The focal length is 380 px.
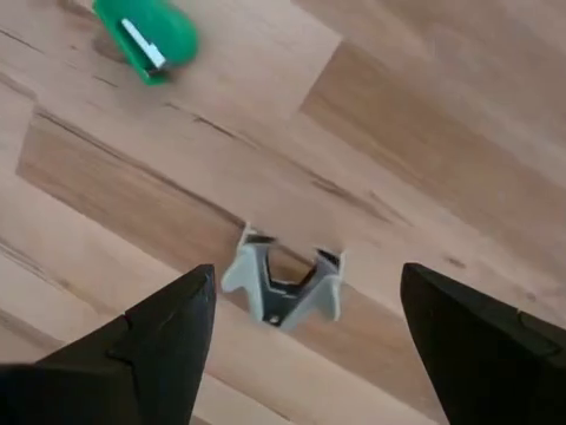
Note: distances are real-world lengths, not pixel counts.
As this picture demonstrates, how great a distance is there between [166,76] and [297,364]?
0.513ft

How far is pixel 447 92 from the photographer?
144 millimetres

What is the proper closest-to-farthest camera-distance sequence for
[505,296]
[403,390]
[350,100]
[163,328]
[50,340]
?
[163,328] < [350,100] < [505,296] < [403,390] < [50,340]

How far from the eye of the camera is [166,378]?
7.0 centimetres

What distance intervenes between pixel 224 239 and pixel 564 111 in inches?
5.76

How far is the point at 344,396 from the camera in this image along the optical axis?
209 millimetres

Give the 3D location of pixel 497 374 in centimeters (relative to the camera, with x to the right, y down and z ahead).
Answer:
(3.8, 2.9, 6.8)

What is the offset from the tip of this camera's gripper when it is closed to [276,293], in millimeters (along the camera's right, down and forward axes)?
(-12, 17, 61)

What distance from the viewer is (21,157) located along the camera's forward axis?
0.185m

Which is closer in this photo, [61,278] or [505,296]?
[505,296]

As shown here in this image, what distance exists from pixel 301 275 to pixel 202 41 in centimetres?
11.0

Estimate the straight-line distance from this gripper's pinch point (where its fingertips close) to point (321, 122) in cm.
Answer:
7.2

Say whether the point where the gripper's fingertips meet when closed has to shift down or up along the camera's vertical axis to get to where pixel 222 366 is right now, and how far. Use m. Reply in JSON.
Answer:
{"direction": "down", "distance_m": 0.068}

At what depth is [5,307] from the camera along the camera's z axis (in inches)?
8.92

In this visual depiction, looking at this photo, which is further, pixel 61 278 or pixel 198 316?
pixel 61 278

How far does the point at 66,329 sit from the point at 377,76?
0.722 feet

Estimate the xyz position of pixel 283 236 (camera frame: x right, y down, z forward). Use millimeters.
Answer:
(0, 11, 178)

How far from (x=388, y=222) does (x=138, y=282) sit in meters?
0.132

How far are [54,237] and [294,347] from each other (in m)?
0.140

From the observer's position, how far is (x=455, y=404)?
0.082m

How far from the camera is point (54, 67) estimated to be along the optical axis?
0.540 ft

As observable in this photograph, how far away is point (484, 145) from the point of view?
0.149 m

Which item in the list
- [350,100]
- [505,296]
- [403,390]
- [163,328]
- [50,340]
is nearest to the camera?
[163,328]

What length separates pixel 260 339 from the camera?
20.3 centimetres

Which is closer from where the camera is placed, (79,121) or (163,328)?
(163,328)

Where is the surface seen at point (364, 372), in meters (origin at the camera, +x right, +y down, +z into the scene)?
(0.043, 0.084, 0.200)

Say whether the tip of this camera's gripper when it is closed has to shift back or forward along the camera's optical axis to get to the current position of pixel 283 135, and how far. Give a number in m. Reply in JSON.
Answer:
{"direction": "forward", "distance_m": 0.051}
